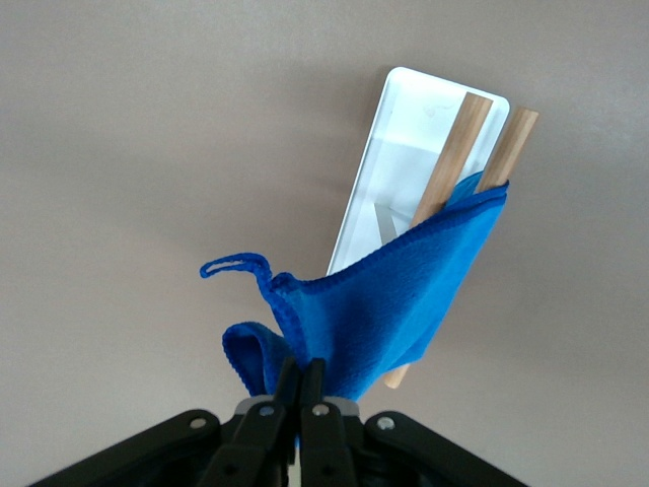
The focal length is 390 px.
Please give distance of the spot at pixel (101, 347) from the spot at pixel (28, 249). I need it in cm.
About 13.6 cm.
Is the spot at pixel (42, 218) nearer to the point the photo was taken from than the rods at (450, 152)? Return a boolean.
False
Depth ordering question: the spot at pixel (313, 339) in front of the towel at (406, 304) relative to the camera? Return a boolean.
True
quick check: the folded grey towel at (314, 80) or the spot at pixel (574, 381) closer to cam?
Folded grey towel not visible.
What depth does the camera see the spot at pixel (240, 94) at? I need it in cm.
About 33.8 cm.
